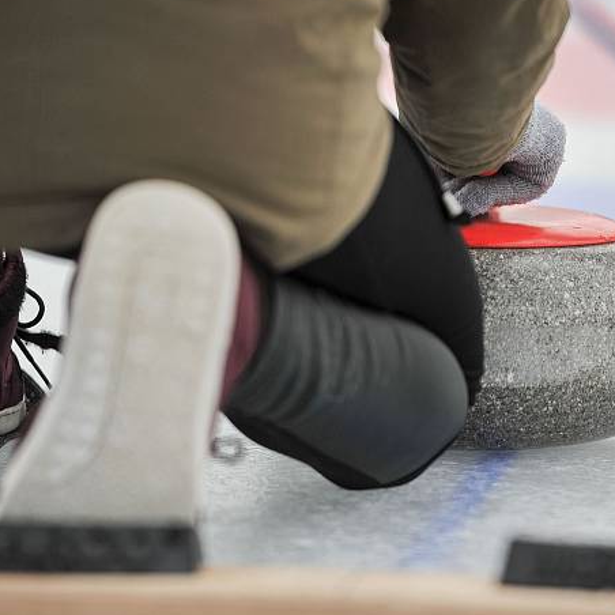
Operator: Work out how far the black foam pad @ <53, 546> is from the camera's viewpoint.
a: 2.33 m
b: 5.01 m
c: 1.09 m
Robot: c
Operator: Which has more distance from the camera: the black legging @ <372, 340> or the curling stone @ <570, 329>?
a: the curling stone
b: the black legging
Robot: a
